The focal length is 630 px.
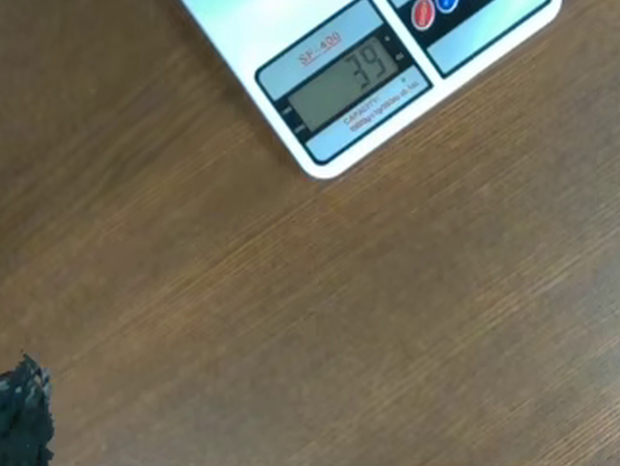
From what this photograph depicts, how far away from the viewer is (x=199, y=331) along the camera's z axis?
0.319m

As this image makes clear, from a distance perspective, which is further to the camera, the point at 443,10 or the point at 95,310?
the point at 95,310

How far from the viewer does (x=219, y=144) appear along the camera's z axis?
32.1 cm

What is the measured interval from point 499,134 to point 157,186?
17.4 cm

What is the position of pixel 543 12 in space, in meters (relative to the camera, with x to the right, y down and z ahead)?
(0.114, -0.107, 0.291)

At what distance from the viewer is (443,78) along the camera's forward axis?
29.5 cm

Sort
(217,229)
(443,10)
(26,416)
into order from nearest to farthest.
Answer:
(26,416), (443,10), (217,229)

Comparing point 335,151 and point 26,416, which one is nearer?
point 26,416

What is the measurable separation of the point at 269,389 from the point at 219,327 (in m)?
0.039

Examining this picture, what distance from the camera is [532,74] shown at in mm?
305

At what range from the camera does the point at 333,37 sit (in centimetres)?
29.5

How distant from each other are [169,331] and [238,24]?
6.08 inches

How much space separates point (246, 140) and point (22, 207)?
12.0cm

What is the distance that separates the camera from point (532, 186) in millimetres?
304

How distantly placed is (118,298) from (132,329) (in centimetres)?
1.7

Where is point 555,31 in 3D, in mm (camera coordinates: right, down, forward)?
(125, -102, 305)

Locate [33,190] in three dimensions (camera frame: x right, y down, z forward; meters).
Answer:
(-0.141, -0.022, 0.330)

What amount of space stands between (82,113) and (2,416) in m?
0.268

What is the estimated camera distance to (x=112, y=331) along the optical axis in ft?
1.062

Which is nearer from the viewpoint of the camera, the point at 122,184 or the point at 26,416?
the point at 26,416

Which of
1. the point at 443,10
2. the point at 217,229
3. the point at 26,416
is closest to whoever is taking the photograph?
the point at 26,416

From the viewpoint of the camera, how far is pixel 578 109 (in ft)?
0.993

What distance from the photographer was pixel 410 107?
0.973ft
